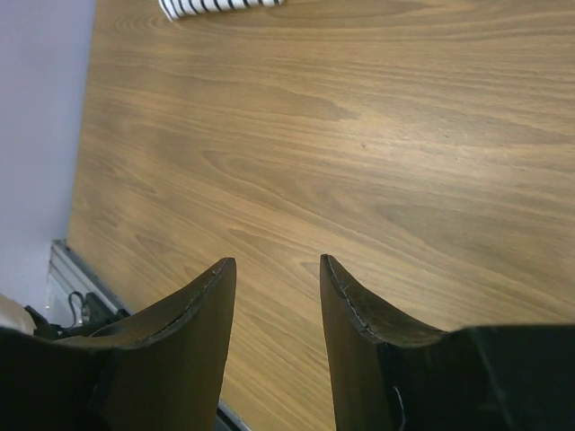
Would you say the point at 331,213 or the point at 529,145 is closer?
the point at 529,145

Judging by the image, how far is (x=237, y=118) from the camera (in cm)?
36.1

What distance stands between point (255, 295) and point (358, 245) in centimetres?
12.4

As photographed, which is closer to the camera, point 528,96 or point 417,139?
point 528,96

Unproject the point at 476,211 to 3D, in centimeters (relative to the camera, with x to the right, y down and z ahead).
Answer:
(11.7, -0.4, 22.0)

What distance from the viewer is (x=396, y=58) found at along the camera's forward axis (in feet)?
0.83

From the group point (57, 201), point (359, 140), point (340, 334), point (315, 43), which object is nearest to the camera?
point (340, 334)

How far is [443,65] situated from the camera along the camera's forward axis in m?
0.23

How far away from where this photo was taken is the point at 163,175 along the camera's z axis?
449mm

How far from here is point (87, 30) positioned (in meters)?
0.61

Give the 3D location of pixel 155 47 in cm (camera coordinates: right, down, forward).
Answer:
(-17.4, -22.4, 46.0)

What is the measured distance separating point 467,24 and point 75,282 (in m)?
0.67

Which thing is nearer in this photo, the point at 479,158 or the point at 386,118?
the point at 479,158

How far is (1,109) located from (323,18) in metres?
0.57

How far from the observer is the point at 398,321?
0.262 feet

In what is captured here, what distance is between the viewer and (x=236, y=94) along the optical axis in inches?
14.24

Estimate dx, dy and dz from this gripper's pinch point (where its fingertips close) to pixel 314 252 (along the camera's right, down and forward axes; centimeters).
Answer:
(2.7, 1.0, 15.1)

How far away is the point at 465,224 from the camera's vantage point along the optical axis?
22.4 centimetres

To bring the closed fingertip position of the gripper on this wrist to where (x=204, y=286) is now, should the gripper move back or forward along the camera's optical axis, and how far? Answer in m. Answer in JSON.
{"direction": "back", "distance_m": 0.043}

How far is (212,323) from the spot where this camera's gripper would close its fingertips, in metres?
0.05

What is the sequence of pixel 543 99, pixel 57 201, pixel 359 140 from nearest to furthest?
pixel 543 99 < pixel 359 140 < pixel 57 201

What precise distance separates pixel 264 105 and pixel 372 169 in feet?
0.43

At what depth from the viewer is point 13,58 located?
1.825 feet

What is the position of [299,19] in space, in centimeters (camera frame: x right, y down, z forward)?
(0.9, -17.4, 30.8)

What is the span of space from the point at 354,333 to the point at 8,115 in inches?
28.29

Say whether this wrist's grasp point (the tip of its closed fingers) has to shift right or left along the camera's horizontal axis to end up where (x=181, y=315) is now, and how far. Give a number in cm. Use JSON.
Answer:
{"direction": "left", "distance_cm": 2.0}

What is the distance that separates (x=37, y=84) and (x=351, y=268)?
2.038ft
